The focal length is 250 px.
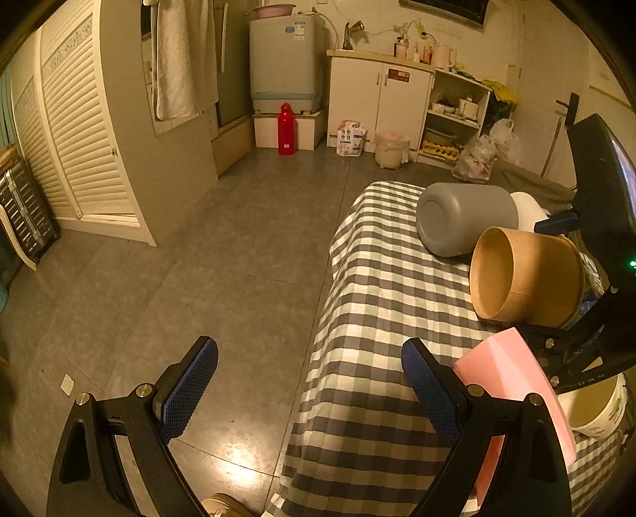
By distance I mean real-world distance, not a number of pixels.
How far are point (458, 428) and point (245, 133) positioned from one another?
6.240ft

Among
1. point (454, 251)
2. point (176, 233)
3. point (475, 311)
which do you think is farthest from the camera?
point (176, 233)

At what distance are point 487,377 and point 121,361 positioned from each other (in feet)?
2.99

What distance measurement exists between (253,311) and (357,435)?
682mm

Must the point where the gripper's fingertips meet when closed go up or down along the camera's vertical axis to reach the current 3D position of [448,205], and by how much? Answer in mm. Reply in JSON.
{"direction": "up", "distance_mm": 91}

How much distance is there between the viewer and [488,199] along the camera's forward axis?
0.17 m

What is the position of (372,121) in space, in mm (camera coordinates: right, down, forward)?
(465, -1094, 1492)

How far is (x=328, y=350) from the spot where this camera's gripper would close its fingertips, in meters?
0.04

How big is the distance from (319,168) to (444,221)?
4.648 ft

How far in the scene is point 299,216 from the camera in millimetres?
1106

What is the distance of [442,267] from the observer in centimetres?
20.2

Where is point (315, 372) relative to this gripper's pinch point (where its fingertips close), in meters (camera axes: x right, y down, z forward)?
(0.006, 0.043, 0.048)

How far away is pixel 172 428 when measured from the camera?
6.1 centimetres

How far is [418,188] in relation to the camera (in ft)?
0.99

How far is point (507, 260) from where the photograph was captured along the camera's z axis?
14.7 cm

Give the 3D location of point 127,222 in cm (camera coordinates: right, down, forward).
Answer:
(-84.7, -23.1, 89.8)

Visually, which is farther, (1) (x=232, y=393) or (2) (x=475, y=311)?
(1) (x=232, y=393)

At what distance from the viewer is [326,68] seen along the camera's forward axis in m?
1.32

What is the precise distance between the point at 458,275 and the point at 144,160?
42.14 inches

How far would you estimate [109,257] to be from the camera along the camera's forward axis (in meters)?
0.91

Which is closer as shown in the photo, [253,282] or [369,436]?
[369,436]

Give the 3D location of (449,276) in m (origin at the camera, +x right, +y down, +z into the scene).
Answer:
(0.127, 0.004, 0.196)

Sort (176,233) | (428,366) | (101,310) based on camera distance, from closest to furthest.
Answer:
(428,366), (101,310), (176,233)

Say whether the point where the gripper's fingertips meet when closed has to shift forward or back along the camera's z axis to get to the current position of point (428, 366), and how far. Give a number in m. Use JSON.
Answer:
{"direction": "back", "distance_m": 0.049}

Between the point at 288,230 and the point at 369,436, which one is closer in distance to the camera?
the point at 369,436

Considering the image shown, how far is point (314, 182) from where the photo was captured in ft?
4.36

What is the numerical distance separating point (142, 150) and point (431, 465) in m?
1.13
